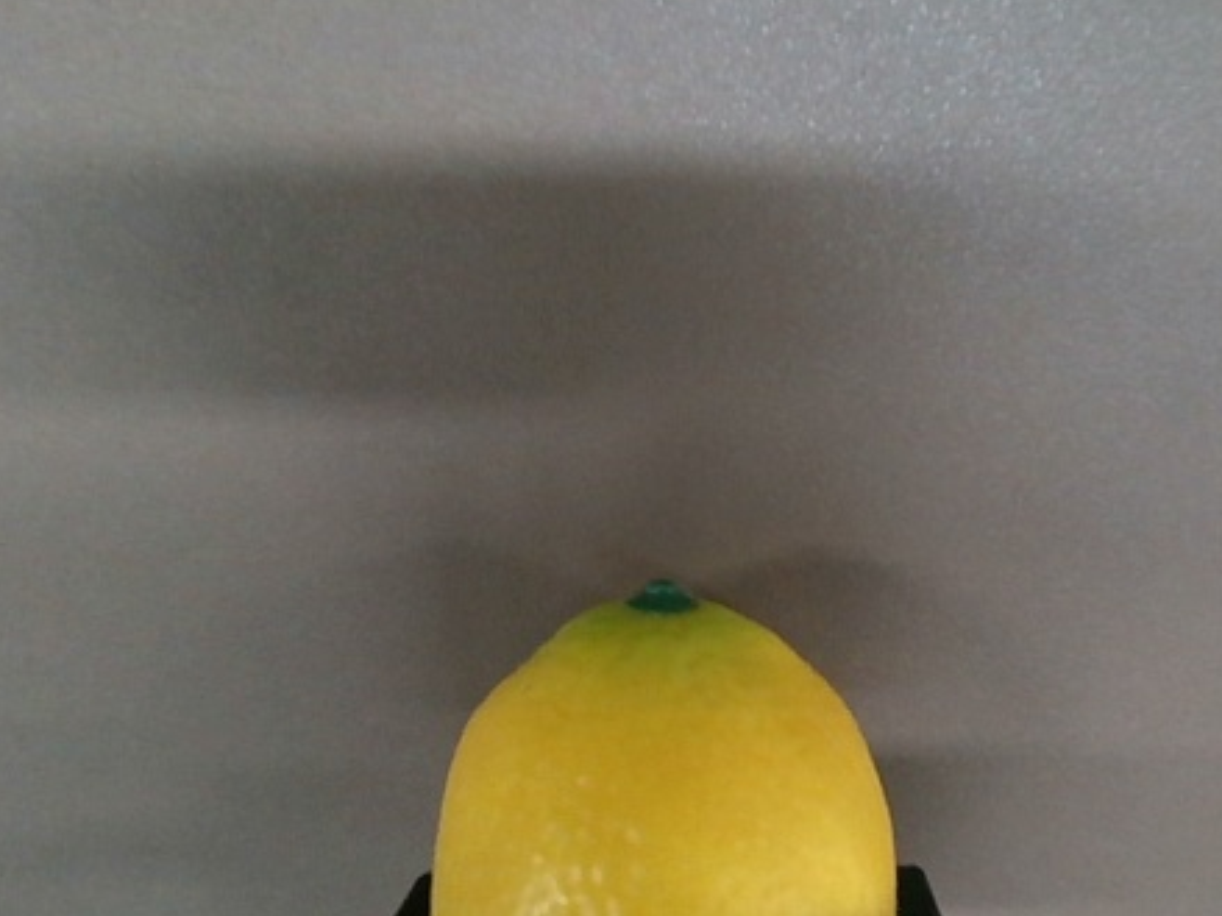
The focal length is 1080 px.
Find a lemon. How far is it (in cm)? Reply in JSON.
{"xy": [663, 867], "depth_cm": 11.7}
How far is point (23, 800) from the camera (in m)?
0.167
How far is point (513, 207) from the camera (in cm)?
14.1
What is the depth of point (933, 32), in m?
0.134
